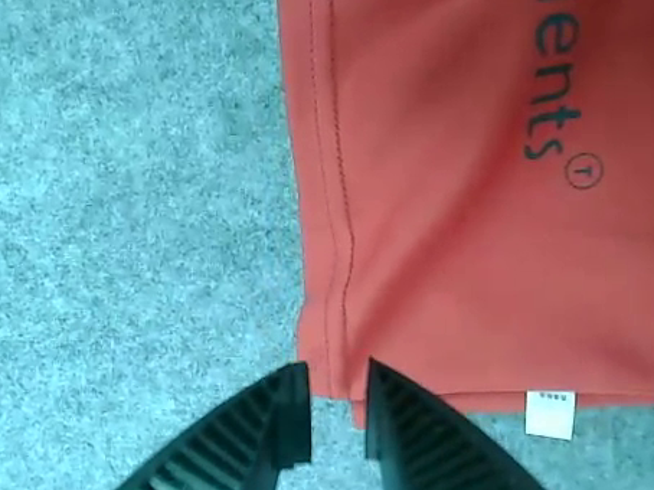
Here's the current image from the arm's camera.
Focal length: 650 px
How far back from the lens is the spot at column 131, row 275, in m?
0.246
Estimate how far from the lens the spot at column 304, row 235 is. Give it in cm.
22.7
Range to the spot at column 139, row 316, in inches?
9.8
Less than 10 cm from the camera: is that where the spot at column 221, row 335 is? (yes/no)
No.
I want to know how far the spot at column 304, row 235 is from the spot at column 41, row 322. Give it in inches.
4.5
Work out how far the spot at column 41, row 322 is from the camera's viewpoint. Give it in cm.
25.8
